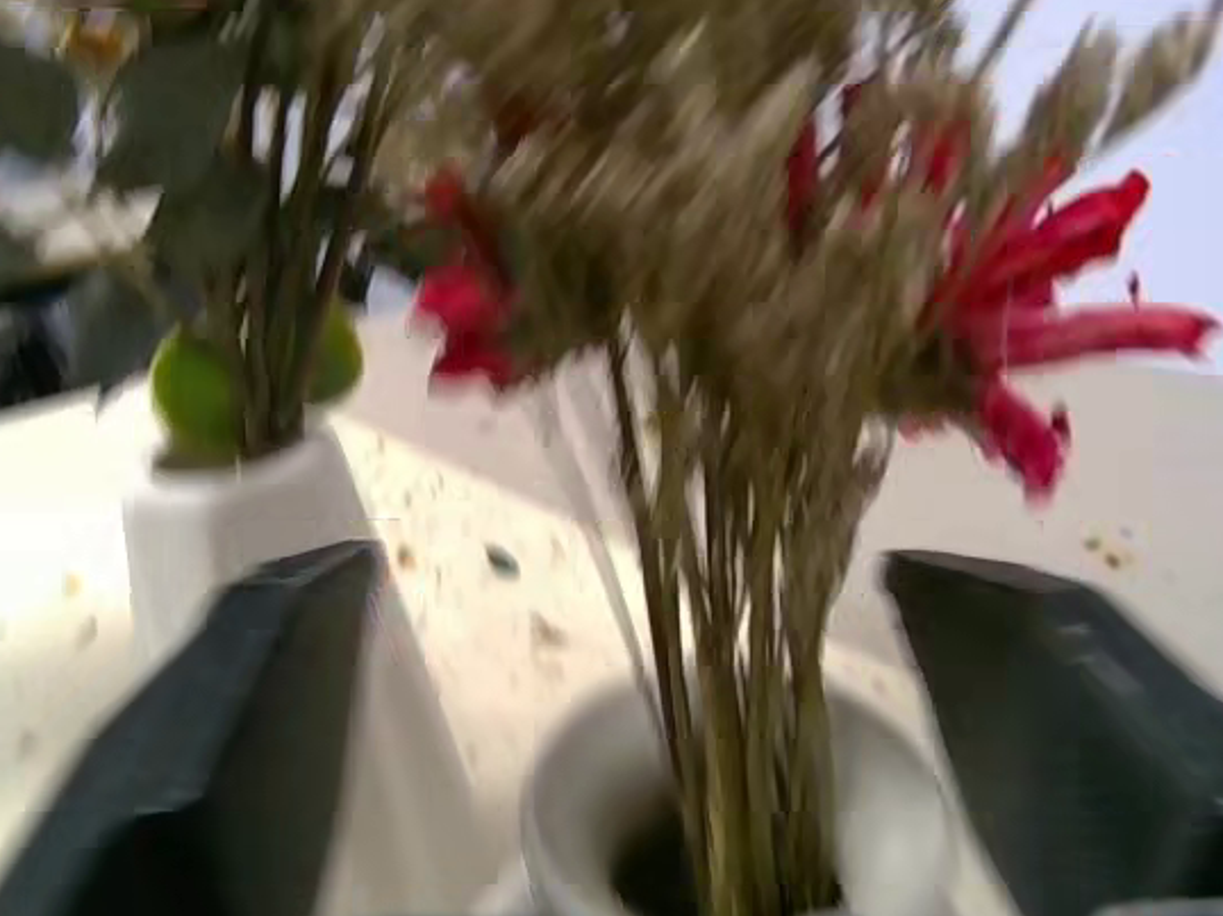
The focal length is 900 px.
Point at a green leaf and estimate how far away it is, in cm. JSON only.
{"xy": [173, 96], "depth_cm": 14.3}
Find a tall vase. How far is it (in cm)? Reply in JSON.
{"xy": [412, 848], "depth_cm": 20.0}
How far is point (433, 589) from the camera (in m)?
0.391
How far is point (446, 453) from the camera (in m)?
0.530
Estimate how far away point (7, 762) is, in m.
0.315
